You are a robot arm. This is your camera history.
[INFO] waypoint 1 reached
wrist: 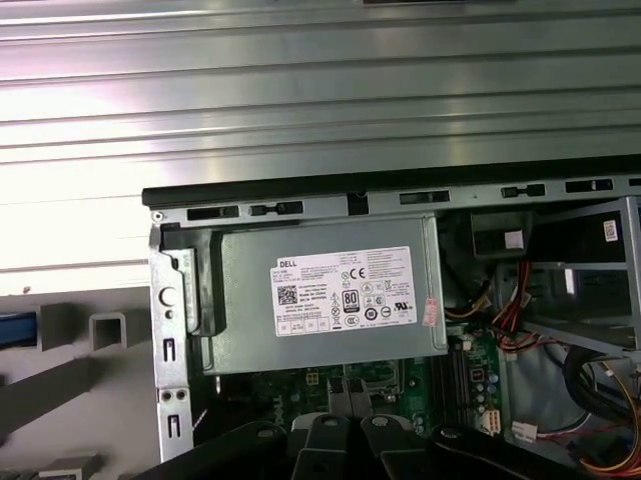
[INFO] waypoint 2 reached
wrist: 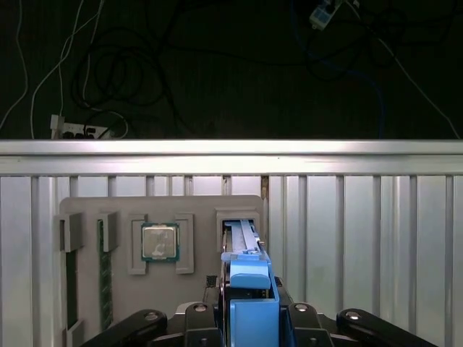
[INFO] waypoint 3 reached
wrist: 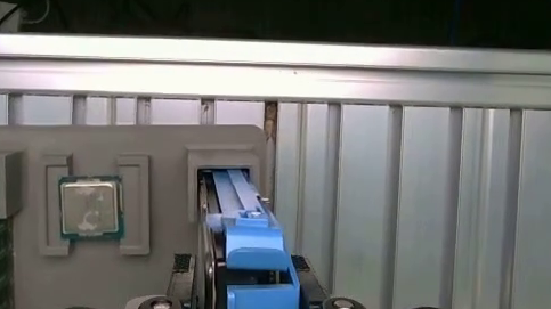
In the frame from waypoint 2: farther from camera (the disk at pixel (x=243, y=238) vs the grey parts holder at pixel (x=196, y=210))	The grey parts holder
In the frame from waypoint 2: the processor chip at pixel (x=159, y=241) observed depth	0.277 meters
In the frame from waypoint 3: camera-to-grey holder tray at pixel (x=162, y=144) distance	0.273 meters
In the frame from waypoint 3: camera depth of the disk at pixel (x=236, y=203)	0.181 meters
